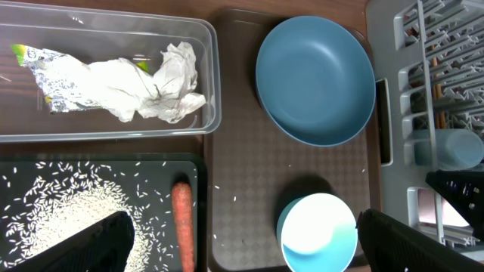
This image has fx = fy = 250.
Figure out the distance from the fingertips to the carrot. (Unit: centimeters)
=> It measures 24.4 cm.
